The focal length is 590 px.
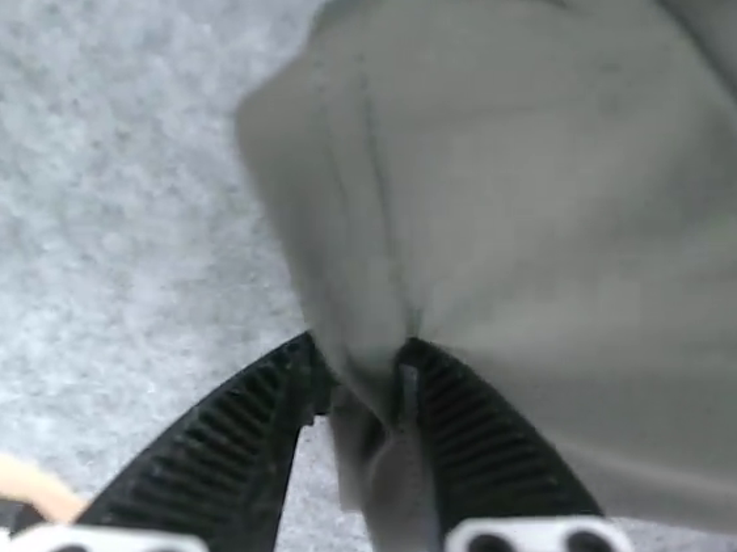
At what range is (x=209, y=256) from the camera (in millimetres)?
122

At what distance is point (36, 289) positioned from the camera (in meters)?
0.12

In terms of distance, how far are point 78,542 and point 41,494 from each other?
95 mm

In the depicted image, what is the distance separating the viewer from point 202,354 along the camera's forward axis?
132 millimetres

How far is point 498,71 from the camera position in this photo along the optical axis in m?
0.12

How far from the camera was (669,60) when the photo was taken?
11.5 centimetres

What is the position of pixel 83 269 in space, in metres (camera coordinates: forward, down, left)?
(0.122, -0.001, 0.059)

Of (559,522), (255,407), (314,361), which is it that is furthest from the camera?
(314,361)

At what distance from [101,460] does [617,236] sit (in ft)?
0.43

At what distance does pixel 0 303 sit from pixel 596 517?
120 mm

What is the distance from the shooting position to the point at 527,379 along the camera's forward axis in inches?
5.52

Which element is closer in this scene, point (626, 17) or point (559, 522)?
point (559, 522)

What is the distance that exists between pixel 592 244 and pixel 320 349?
6.2 centimetres

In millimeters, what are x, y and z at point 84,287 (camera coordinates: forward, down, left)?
(124, 2, 59)

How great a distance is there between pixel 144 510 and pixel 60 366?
0.207 ft

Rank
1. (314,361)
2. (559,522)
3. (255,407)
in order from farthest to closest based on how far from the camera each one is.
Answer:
(314,361) → (255,407) → (559,522)

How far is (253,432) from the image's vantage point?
100 millimetres

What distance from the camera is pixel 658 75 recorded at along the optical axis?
0.12m

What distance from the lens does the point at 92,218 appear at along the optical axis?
0.12 m

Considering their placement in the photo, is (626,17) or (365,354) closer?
(626,17)

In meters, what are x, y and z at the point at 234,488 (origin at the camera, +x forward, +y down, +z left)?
(0.090, 0.032, 0.020)

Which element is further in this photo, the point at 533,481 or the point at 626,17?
the point at 626,17

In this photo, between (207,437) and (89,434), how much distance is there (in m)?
0.06
